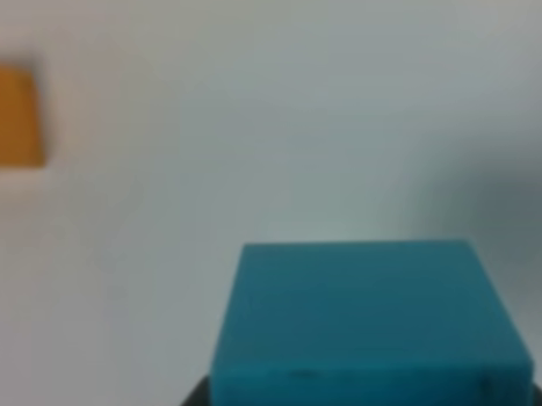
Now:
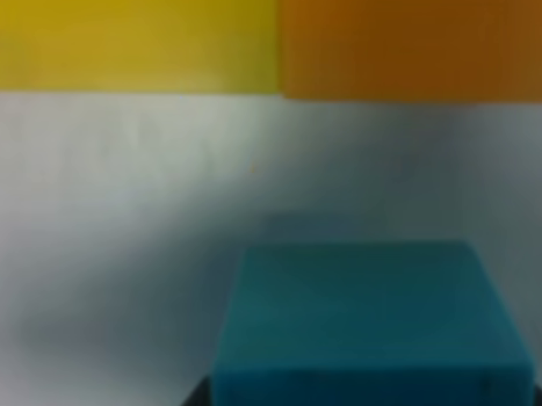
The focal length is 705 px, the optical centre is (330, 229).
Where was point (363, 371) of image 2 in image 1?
moved
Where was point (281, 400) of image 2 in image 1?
moved
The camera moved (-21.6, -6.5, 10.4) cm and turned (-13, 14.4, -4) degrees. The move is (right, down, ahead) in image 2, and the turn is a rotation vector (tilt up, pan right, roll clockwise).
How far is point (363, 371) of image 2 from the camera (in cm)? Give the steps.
Same point in image 1: it moved, so can't triangulate
Estimated depth ≈ 8.8 cm
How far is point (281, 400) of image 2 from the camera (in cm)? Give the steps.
Same point in image 1: it moved, so can't triangulate
Estimated depth ≈ 8.8 cm
